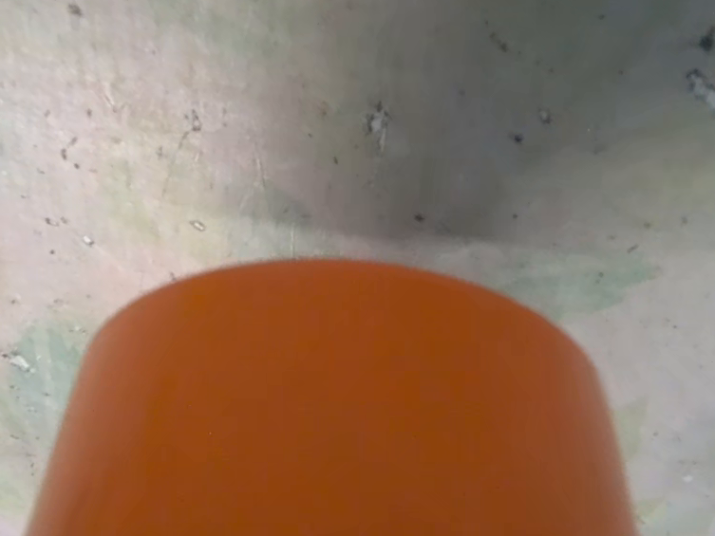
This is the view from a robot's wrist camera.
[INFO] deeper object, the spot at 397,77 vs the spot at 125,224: the spot at 125,224
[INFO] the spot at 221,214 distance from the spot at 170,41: 3.8 cm
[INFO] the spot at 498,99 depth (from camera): 12.2 cm
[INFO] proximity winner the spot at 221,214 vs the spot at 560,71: the spot at 560,71
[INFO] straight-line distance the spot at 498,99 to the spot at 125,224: 8.5 cm
